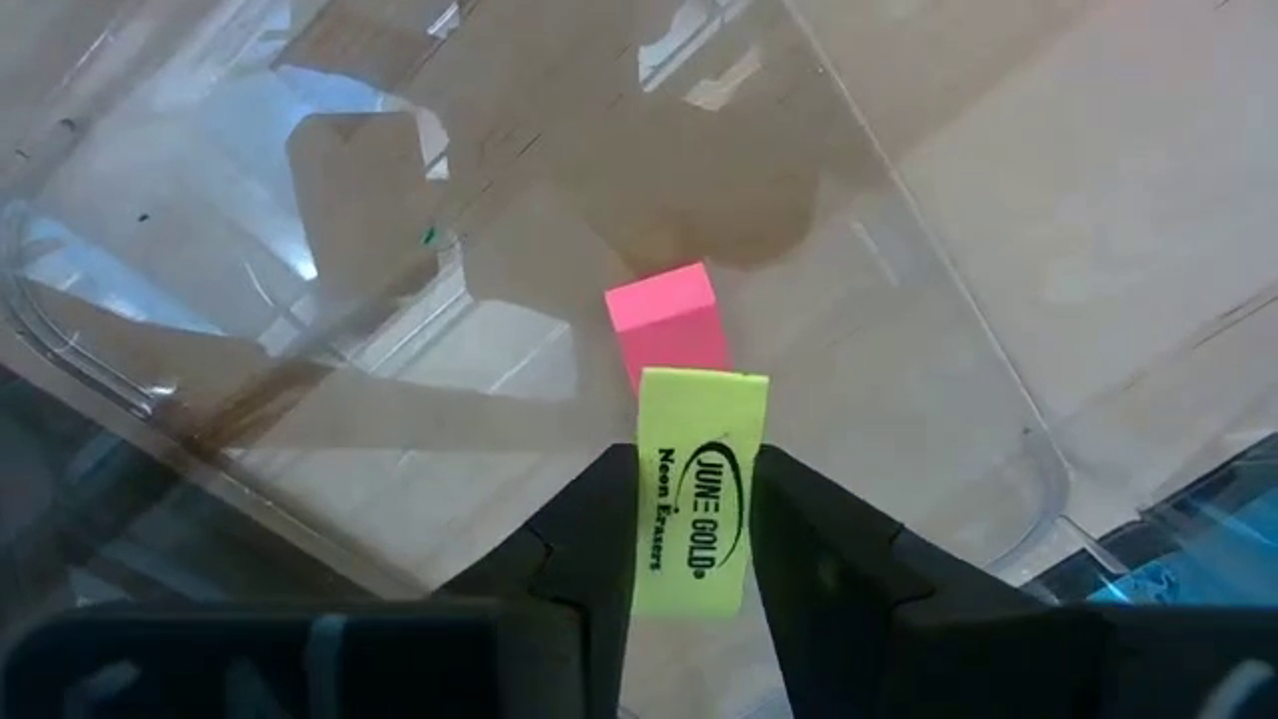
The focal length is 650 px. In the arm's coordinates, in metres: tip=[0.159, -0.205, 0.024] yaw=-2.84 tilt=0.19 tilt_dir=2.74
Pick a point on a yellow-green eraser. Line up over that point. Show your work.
Yellow-green eraser: at (703, 408)
Spot straight below the gripper: (703, 478)
Offset right in the picture ≈ -0.002 m
Offset up in the picture ≈ 0.017 m
Picture right, in the arm's axes = (cos(yaw), sin(yaw)) = (cos(-2.84), sin(-2.84)) = (-0.955, -0.297)
Picture up, in the arm's axes = (-sin(yaw), cos(yaw)) = (0.297, -0.955)
Move = offset right × picture right + offset up × picture up = -0.002 × (-0.955, -0.297) + 0.017 × (0.297, -0.955) = (0.007, -0.016) m
Target = tip + move = (0.159, -0.205) + (0.007, -0.016) = (0.166, -0.221) m
Distance to move = √(0.007² + (-0.016)²) = 0.017 m
Lined up before moving (within 0.02 m)? 0.017 < 0.02, so yes
